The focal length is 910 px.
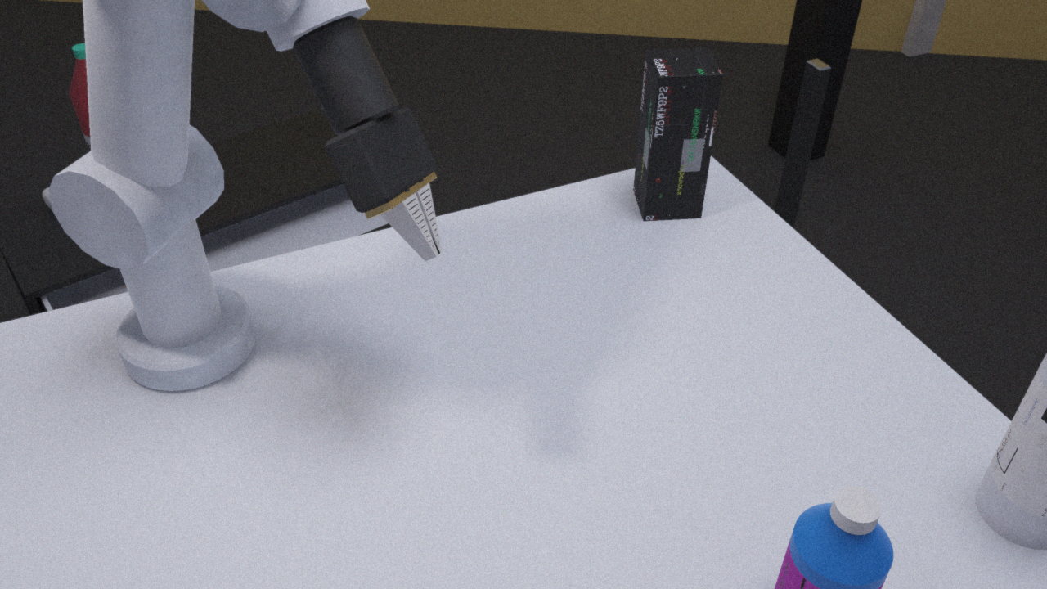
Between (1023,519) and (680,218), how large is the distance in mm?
501

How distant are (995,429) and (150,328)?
0.792m

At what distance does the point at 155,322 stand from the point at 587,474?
424 millimetres

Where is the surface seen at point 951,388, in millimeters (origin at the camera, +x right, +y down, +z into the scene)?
(413, 90, 876)

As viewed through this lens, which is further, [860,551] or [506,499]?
[506,499]

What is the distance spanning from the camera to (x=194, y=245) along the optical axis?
2.715 ft

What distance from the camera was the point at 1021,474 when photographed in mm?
707

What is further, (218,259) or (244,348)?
(218,259)

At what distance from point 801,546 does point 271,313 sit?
588mm

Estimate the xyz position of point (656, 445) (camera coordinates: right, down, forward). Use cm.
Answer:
(12.0, 13.7, 82.1)

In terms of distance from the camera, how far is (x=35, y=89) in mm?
3127

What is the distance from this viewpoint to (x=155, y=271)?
0.810 meters

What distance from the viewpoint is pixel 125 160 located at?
2.382 ft

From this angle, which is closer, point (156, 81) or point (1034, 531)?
point (156, 81)

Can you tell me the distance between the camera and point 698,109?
39.21 inches

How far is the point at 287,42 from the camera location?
650 mm

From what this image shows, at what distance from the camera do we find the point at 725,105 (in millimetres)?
3041

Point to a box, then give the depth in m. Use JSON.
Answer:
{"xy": [676, 132], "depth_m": 1.013}
